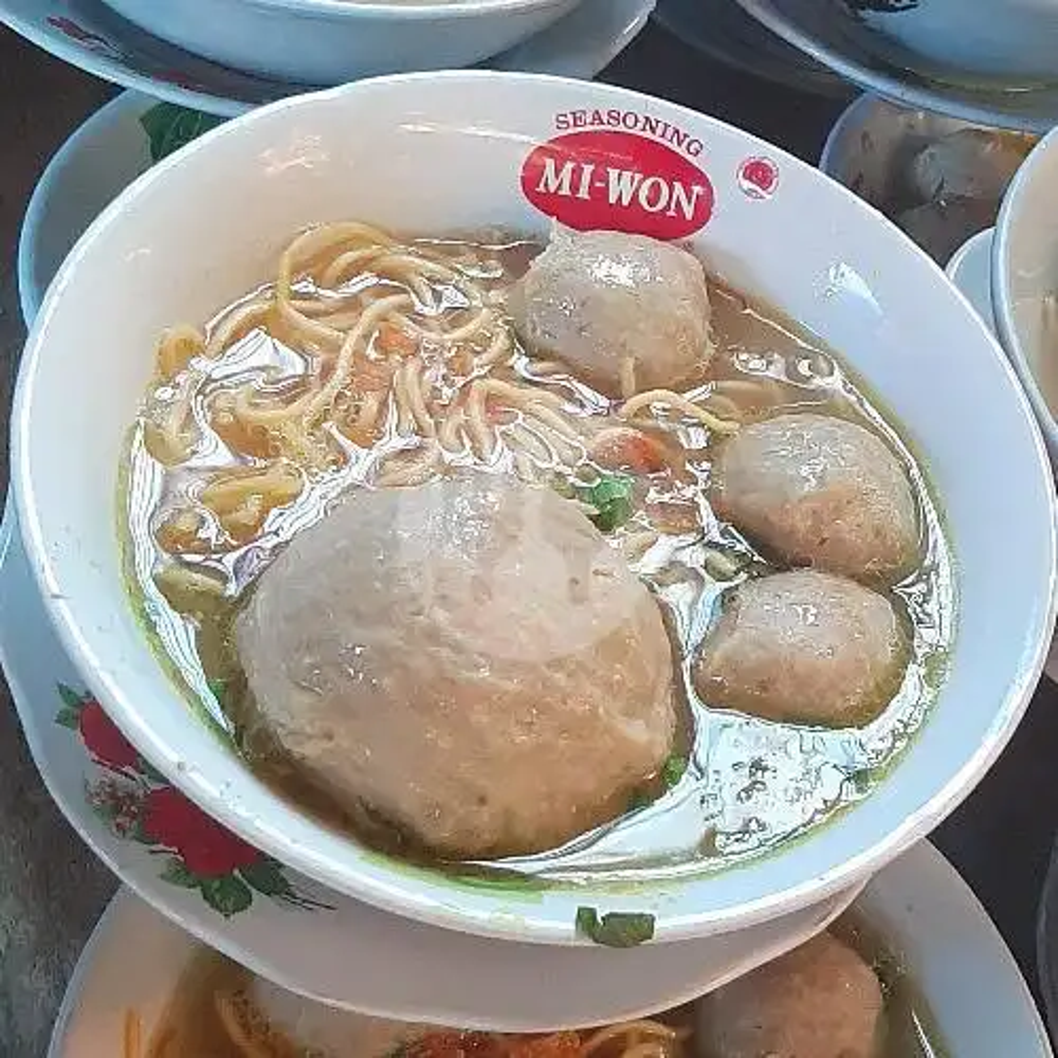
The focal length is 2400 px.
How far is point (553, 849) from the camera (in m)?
0.426
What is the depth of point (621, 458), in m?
0.492
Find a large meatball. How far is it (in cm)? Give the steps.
Pixel: (462, 663)
Endpoints: (254, 595), (669, 735)
Size in the image = √((669 − 254)² + (735 − 595)²) = 438 px
Actual size ≈ 7.6 cm
Depth = focal length × actual size / size in the image = 2400 × 7.6 / 438 = 41.6 cm
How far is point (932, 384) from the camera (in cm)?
49.1
